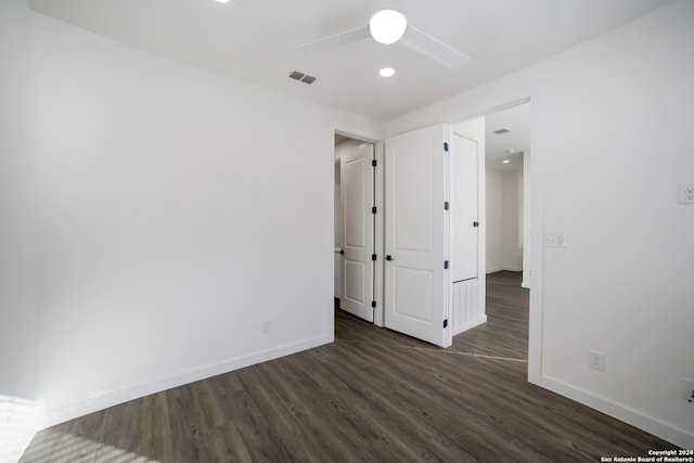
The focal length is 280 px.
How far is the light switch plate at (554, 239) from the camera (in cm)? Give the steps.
Edges: (543, 240), (566, 240)
True size ≈ 18.0 cm
Apparent size = 566 - 543 = 23 px
Depth = focal length × true size / apparent size = 280 × 18.0 / 23 = 219.1 cm
